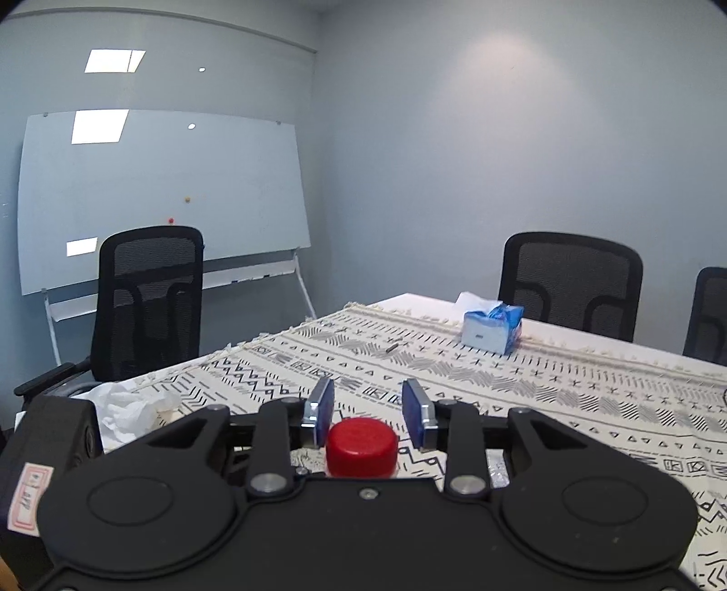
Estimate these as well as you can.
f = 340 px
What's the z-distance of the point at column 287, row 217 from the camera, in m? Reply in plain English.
Its depth is about 2.06 m.

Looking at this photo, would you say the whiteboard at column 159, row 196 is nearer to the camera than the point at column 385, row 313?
No

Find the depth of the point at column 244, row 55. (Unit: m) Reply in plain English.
Estimated at 1.72 m.

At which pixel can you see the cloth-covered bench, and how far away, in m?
column 544, row 386, 0.52 m

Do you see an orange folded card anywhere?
No

